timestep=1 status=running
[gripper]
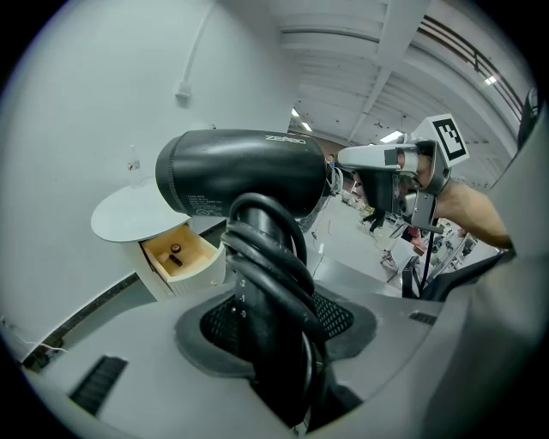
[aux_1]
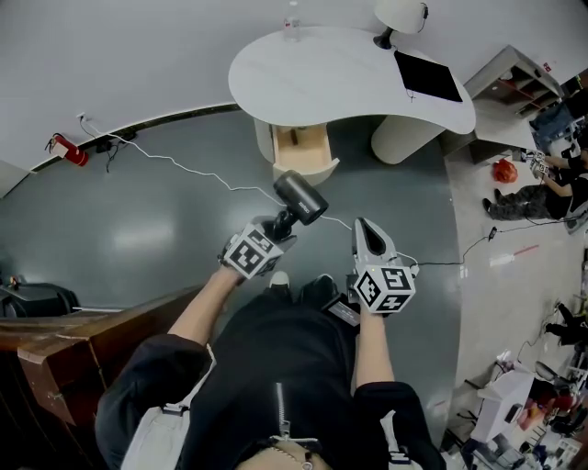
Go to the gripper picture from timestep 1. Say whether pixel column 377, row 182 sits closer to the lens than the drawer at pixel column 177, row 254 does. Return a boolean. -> True
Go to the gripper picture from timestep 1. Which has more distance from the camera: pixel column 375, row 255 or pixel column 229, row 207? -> pixel column 375, row 255
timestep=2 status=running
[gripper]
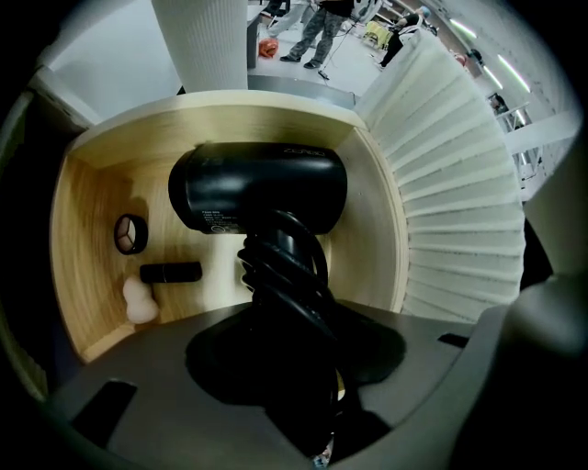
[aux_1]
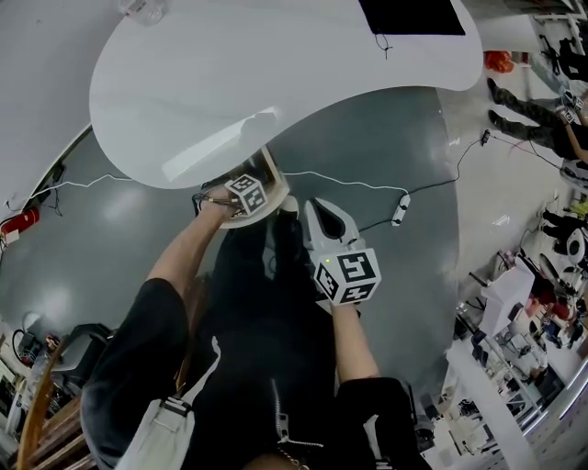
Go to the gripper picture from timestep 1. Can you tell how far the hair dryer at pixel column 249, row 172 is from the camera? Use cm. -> 9.1
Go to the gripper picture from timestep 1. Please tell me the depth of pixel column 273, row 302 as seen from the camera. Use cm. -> 7.1
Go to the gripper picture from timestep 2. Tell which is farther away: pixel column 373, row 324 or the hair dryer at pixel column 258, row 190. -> hair dryer at pixel column 258, row 190
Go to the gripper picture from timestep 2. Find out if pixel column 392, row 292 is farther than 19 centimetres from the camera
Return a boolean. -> False
